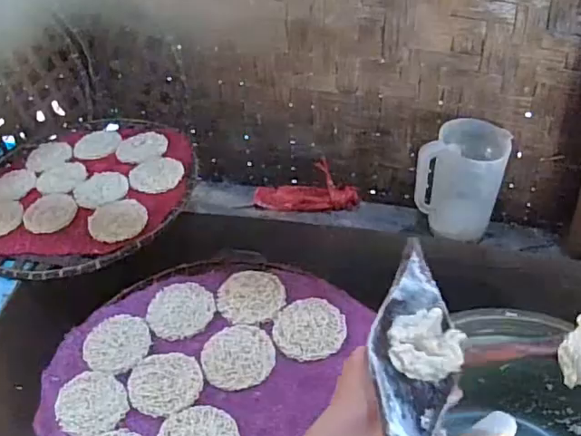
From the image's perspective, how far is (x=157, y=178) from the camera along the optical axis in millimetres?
792

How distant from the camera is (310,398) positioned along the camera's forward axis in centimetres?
54.8

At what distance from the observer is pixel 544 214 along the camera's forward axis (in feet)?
2.94

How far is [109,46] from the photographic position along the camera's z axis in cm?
89.5

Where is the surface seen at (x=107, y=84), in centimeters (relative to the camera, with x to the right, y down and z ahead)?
(-32.2, -24.2, 93.1)

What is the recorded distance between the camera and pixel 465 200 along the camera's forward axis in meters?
0.83

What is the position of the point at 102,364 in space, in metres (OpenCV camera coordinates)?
(-0.210, 0.159, 0.580)

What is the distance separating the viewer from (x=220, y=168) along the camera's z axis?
1.04 meters

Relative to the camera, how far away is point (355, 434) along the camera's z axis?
14.88 inches

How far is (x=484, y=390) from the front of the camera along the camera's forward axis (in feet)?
2.30

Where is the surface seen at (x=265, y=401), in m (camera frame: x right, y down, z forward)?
(-0.026, 0.186, 0.545)

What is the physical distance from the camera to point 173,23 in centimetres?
84.2
